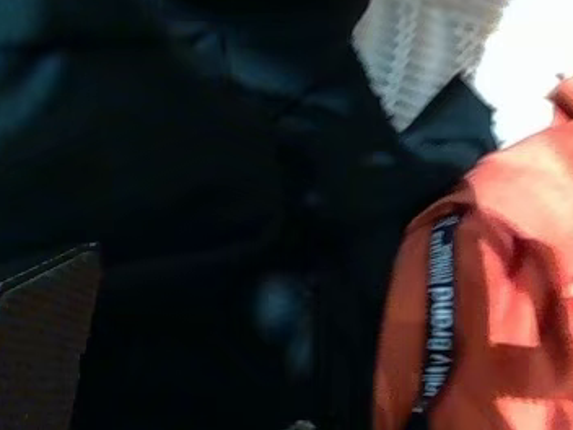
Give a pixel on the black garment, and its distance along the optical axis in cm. (x=191, y=140), 17.5 cm
